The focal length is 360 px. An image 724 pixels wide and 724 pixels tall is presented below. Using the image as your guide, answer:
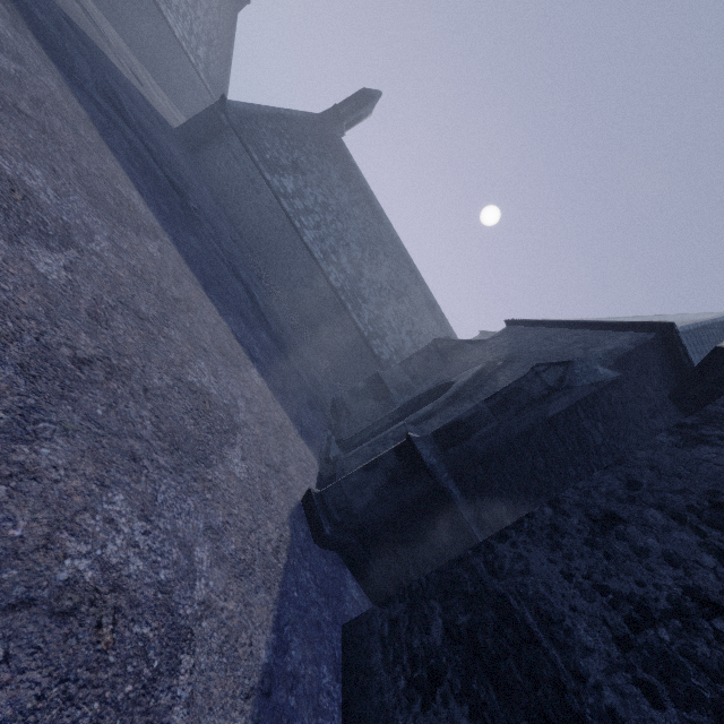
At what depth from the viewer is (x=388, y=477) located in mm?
6207

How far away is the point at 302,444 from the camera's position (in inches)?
344

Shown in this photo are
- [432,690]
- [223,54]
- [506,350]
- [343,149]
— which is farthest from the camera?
[223,54]

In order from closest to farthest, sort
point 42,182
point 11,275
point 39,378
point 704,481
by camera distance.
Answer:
point 39,378 < point 11,275 < point 704,481 < point 42,182

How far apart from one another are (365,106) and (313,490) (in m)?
27.8

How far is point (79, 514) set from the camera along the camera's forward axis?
2.73 meters

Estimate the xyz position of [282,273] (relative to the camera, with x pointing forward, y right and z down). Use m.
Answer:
(20.91, -4.61, -5.13)

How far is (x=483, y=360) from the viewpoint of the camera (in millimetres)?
11516

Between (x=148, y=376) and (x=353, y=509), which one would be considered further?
(x=353, y=509)

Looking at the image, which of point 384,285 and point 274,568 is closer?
point 274,568

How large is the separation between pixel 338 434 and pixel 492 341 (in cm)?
636

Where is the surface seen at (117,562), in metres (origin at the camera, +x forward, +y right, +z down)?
(2.78, -1.88, 1.54)

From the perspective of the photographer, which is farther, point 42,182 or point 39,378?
point 42,182

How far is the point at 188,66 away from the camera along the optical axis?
85.6 feet

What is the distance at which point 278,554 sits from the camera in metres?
4.95

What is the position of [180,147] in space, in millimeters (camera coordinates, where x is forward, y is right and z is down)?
(17984, -9020, -10650)

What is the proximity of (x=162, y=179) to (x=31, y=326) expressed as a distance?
9.71 m

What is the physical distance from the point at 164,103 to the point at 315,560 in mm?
27829

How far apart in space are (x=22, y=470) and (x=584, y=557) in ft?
18.0

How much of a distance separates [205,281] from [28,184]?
14.9 ft

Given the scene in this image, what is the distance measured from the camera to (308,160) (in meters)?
23.1

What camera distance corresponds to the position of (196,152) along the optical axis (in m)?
20.1

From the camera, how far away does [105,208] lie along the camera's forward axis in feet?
20.2
